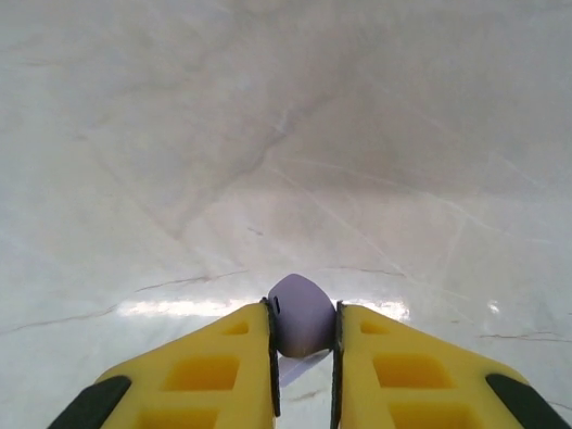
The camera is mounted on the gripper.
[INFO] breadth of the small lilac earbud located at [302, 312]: 1.3 centimeters
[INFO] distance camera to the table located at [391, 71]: 11.7 centimeters
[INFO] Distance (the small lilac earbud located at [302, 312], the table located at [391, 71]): 6.9 centimeters
